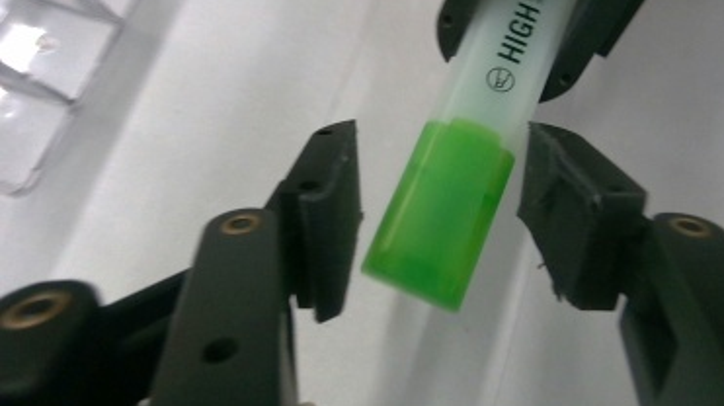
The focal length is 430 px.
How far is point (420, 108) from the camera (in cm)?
17.4
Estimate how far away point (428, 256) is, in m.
0.096
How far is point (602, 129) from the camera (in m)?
0.169
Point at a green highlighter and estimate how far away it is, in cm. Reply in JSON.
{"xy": [430, 241], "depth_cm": 9.7}
